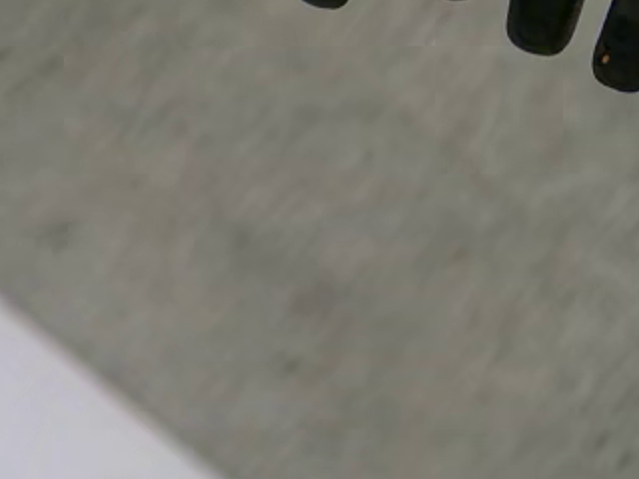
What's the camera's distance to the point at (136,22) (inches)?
22.5 in
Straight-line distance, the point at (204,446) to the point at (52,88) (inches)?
11.5 in
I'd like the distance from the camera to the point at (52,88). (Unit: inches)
22.9 in
